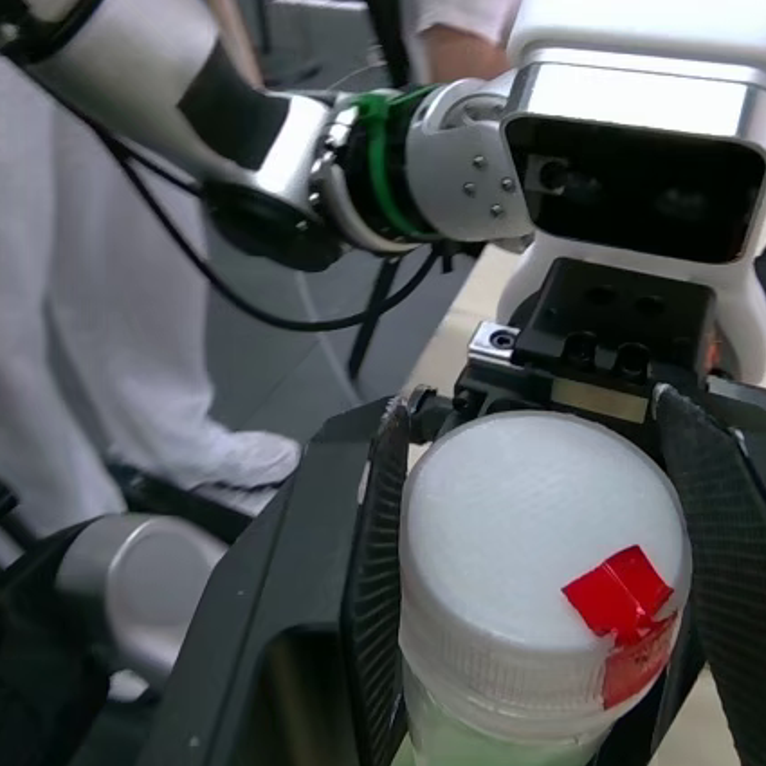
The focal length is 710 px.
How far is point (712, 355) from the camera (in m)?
0.143
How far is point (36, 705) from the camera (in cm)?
36.1
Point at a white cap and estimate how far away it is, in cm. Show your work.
Position in the image: (521, 501)
Endpoints: (545, 413), (545, 738)
Span in the image = 738 − 413 = 325 px
True span ≈ 4.2 cm
Depth = focal length × true span / span in the image = 710 × 4.2 / 325 = 9.2 cm
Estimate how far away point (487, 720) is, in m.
0.089
